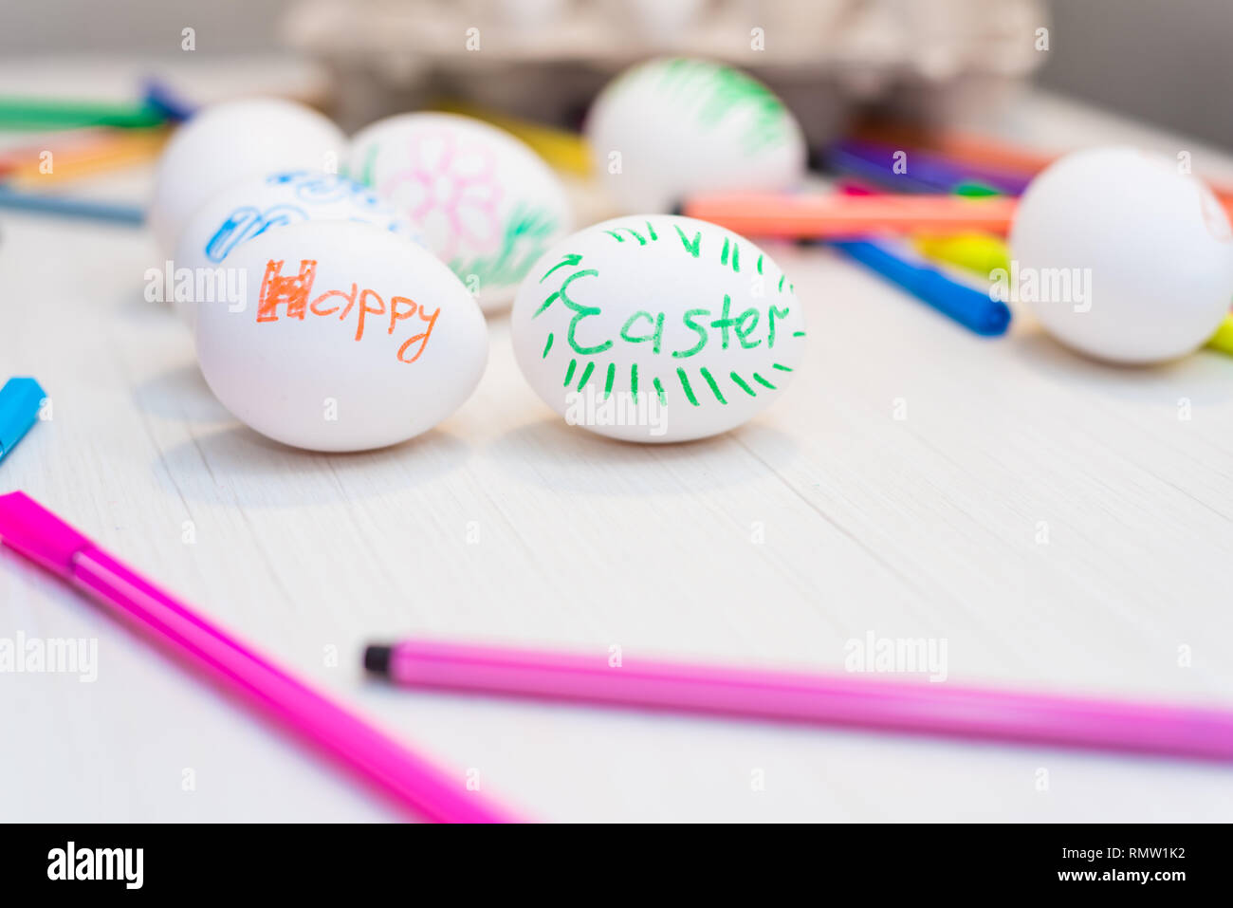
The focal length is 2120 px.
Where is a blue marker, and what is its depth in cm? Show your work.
Position in the image: (933, 287)
Endpoints: (834, 242), (1009, 325)
Size in the image = √((1009 − 834)² + (325 − 242)²) = 194 px
Actual size ≈ 4.6 cm
Depth = focal length × actual size ÷ size in the image = 2120 × 4.6 ÷ 194 = 50.3 cm
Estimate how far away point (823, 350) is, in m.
0.48
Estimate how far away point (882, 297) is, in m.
0.52
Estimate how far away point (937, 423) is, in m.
0.44
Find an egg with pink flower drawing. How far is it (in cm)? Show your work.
Position in the image: (467, 195)
Endpoints: (368, 126), (542, 251)
Size in the image = √((542 − 368)² + (251 − 126)²) = 214 px
Actual size ≈ 5.0 cm
Depth = focal length × actual size ÷ size in the image = 2120 × 5.0 ÷ 214 = 49.5 cm
